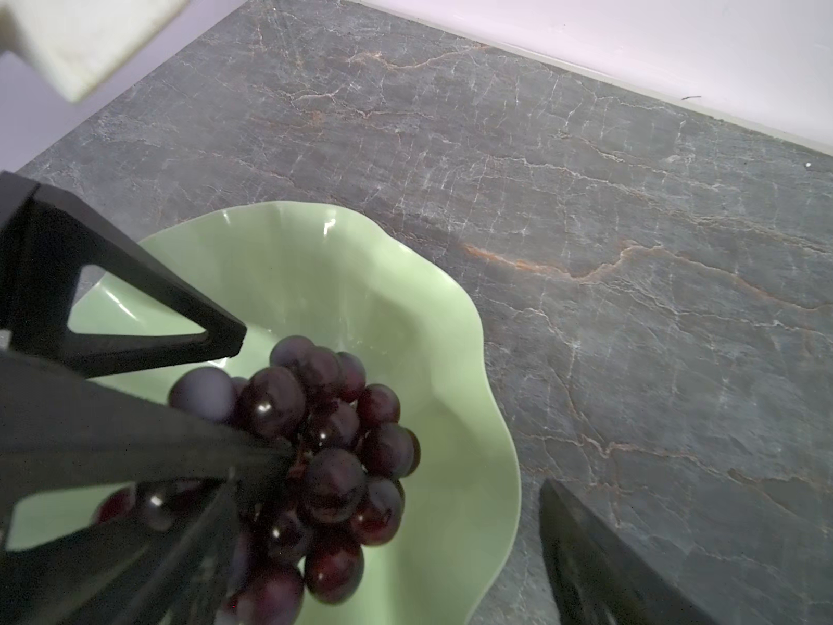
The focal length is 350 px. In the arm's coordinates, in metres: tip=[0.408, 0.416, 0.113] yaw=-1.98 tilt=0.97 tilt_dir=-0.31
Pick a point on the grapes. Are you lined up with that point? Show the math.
Grapes: at (330, 460)
Where the gripper would land if it went straight down: (389, 501)
Gap right in the picture: about -0.015 m
Gap up in the picture: about 0.010 m
Picture right, in the arm's axes = (cos(yaw), sin(yaw)) = (cos(-1.98), sin(-1.98)) = (-0.398, -0.917)
Picture up, in the arm's axes = (-sin(yaw), cos(yaw)) = (0.917, -0.398)
Move = gap right * picture right + gap up * picture up = -0.015 * (-0.398, -0.917) + 0.010 * (0.917, -0.398) = (0.015, 0.010) m
New position = tip + move = (0.408, 0.416) + (0.015, 0.010) = (0.423, 0.426) m
Distance to move = sqrt(0.015^2 + 0.010^2) = 0.018 m
Lined up (within 0.02 m)? 0.018 < 0.02, so yes
